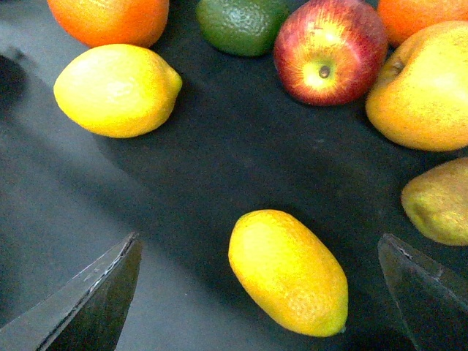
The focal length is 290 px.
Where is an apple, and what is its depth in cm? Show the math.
Pixel: (329, 50)
Endpoints: (273, 53), (386, 53)
Size in pixels = 386 − 273 = 113 px
Real size ≈ 7.8 cm
Depth = focal length × real size ÷ size in pixels = 290 × 7.8 ÷ 113 = 20.0 cm
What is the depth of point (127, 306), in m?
0.09
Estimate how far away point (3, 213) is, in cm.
21.4
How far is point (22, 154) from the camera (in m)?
0.23
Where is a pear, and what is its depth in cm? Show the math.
Pixel: (439, 201)
Endpoints: (434, 167), (434, 240)
Size in pixels = 240 − 167 = 73 px
Real size ≈ 4.9 cm
Depth = focal length × real size ÷ size in pixels = 290 × 4.9 ÷ 73 = 19.5 cm
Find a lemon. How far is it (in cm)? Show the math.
Pixel: (289, 270)
Endpoints: (236, 220), (344, 328)
Size in pixels = √((344 − 236)² + (328 − 220)²) = 153 px
Real size ≈ 8.6 cm
Depth = focal length × real size ÷ size in pixels = 290 × 8.6 ÷ 153 = 16.3 cm
